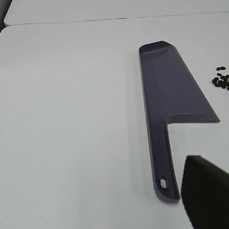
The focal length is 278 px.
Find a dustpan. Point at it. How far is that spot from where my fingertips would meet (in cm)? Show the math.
Where the fingertips would meet: pixel (84, 177), depth ~ 12.1 cm
Dustpan: pixel (171, 88), depth ~ 49.5 cm
Ahead = object depth - fingertip depth = 49.5 - 12.1 = 37.4 cm
Right of the fingertips ~ 15.2 cm
Down from the fingertips ~ -5.9 cm
Distance = sqrt(ahead**2 + right**2 + down**2) = sqrt(37.4**2 + 15.2**2 + (-5.9)**2) = 40.8 cm
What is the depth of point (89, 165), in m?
0.406
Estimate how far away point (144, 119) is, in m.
0.457
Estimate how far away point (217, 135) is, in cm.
42.7
